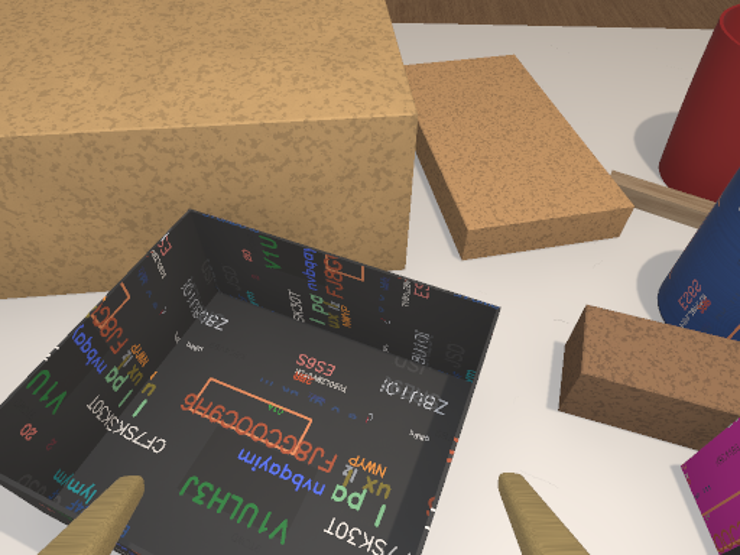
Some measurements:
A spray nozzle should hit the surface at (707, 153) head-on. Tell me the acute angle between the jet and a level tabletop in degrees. 5
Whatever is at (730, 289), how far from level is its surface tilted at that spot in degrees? 90
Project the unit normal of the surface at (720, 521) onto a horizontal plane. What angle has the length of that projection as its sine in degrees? 90
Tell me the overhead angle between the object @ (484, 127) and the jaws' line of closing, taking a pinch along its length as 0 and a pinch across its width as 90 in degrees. 80
